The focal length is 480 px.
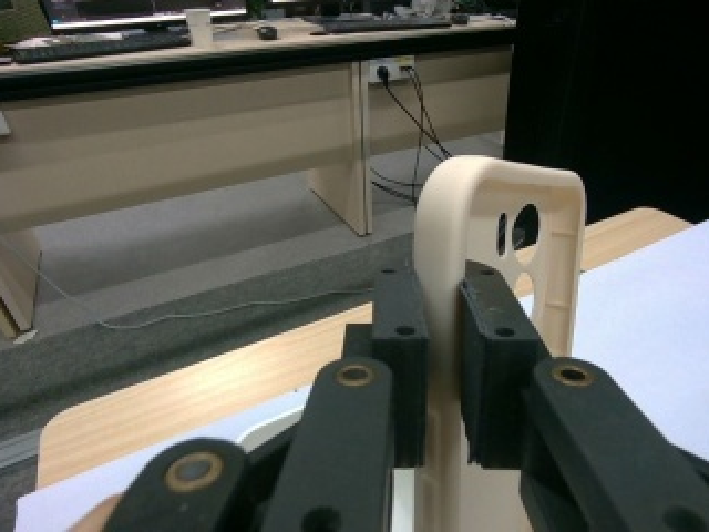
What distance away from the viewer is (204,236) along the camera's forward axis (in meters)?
2.072

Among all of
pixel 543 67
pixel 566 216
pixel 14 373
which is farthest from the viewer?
pixel 14 373

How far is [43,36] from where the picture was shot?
4.973 feet

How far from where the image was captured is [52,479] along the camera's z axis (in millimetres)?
387

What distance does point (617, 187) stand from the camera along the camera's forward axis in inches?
53.35

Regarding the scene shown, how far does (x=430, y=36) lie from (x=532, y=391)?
1.509m

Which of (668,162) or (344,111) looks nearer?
(668,162)

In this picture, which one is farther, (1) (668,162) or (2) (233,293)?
(2) (233,293)

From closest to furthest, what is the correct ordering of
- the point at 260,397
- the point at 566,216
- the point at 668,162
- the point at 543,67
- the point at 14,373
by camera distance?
the point at 566,216 < the point at 260,397 < the point at 668,162 < the point at 543,67 < the point at 14,373

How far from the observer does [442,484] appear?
0.104m

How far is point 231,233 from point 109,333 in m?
0.658

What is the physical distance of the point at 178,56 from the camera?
1103 mm

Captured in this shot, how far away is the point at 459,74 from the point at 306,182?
0.980 metres

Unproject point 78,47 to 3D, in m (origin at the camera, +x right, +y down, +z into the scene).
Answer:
(-0.732, -0.583, 1.340)

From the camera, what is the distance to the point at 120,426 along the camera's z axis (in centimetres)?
42.5

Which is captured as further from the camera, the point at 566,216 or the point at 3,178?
the point at 3,178

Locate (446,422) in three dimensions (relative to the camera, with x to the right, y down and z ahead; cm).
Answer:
(2.0, 3.3, 10.0)

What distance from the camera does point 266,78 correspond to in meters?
1.538

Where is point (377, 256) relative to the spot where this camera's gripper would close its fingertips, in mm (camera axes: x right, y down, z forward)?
(75, -46, 1740)

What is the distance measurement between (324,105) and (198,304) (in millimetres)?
800

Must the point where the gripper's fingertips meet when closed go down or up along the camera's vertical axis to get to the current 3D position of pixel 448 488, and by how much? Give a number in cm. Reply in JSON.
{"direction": "down", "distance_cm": 4.1}

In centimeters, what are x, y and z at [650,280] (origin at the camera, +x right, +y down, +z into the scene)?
(32.7, 1.6, 50.4)

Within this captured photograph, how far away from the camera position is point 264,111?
5.216 ft

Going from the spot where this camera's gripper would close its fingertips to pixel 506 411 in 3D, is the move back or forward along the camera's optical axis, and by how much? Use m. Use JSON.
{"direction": "back", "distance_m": 0.035}

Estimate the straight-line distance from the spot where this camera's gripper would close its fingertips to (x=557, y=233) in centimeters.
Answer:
9.3

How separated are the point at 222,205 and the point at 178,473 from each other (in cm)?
234.4

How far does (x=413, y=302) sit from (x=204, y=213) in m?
2.271
